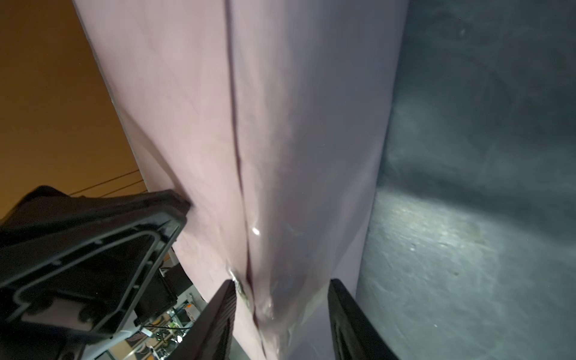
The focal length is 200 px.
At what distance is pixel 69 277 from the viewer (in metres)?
0.097

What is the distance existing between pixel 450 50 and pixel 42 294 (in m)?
0.192

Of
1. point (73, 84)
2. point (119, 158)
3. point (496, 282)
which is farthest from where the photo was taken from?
point (119, 158)

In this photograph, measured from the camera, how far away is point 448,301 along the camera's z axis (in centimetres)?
10.9

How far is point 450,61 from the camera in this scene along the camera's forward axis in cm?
7.5

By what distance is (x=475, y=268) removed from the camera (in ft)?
0.311

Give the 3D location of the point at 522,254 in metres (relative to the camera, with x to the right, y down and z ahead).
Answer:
(0.097, 0.031, 0.082)

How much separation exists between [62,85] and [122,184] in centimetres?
26.7

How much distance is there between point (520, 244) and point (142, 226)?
16.0 cm

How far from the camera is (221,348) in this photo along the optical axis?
0.078m

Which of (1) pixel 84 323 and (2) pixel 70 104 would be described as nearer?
(1) pixel 84 323

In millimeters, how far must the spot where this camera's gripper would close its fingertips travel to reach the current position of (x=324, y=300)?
24

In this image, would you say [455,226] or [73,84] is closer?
[455,226]

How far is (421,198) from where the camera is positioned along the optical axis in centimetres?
9.9

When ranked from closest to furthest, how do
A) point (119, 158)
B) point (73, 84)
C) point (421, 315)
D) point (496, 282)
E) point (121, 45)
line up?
point (121, 45) → point (496, 282) → point (421, 315) → point (73, 84) → point (119, 158)

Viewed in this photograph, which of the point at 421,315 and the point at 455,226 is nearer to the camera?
the point at 455,226

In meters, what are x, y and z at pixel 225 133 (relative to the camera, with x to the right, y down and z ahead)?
(-0.013, -0.009, 0.045)

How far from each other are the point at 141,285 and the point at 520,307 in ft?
0.592

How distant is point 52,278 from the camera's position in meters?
0.092

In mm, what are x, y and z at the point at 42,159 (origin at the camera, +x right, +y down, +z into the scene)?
(-560, -32, 472)

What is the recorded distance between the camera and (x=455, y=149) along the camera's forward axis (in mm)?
84

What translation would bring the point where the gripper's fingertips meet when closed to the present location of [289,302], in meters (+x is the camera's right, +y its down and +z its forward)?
(0.004, -0.007, -0.021)

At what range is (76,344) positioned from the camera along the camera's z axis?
108 mm

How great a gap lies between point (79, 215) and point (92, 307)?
0.047m

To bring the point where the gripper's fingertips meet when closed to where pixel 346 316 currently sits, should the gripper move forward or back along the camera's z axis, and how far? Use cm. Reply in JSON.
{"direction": "back", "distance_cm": 2.4}

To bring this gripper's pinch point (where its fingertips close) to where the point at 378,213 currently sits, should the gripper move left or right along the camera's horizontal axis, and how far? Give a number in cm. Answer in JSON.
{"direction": "right", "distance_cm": 5.7}
